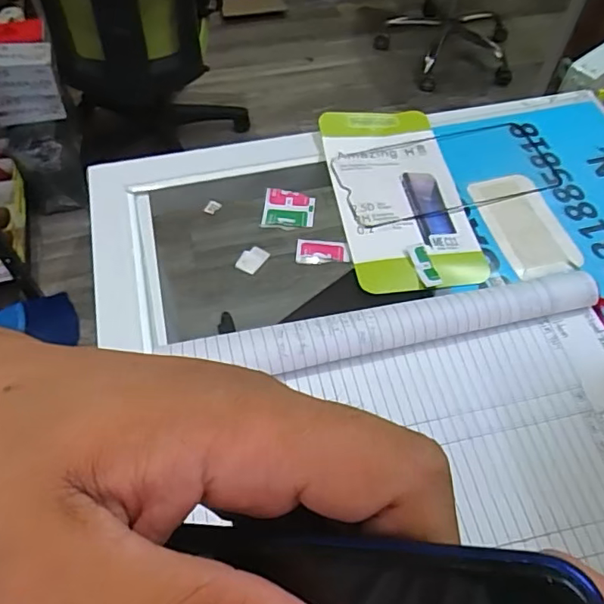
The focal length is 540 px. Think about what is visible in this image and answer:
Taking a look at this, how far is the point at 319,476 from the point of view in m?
0.108

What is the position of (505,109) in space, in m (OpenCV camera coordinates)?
(0.161, -0.152, 0.427)

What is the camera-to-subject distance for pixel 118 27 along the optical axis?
1.379 metres

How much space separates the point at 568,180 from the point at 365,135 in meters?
0.150

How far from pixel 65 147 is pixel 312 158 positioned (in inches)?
54.74

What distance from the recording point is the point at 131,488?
4.32 inches

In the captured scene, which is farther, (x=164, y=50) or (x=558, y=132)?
(x=164, y=50)

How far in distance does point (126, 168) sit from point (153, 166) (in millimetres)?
19

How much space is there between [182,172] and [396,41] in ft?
7.141

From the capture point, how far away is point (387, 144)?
1.329ft

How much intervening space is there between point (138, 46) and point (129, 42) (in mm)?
27

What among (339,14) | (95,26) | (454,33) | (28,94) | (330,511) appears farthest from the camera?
(339,14)

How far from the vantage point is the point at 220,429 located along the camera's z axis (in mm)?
112

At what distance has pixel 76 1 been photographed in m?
1.299

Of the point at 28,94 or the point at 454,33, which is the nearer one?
the point at 28,94

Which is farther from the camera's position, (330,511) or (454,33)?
(454,33)

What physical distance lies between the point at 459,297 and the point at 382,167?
13.4 cm

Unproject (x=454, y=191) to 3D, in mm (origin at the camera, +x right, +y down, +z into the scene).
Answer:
(108, -79, 384)

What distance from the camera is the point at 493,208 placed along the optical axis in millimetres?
376

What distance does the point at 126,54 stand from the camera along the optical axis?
1.464m

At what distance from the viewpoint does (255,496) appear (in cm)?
11.2

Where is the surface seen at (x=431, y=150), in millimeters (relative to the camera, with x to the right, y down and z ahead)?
(96, -113, 404)

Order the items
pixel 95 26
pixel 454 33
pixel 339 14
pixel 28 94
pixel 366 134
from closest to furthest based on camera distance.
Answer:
1. pixel 366 134
2. pixel 95 26
3. pixel 28 94
4. pixel 454 33
5. pixel 339 14
